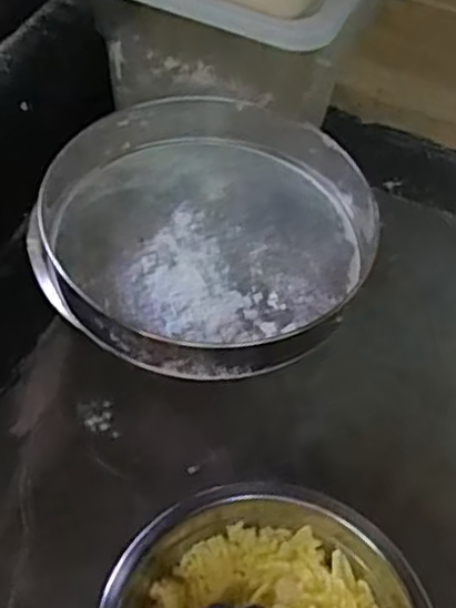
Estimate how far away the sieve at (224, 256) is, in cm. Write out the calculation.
Edge pixels: (26, 238), (379, 238)
Physical span ≈ 27.8 cm
Span in pixels = 379 - 26 = 353 px
Focal length ≈ 750 px
Depth = focal length · physical span / span in pixels = 750 · 27.8 / 353 = 59.1 cm
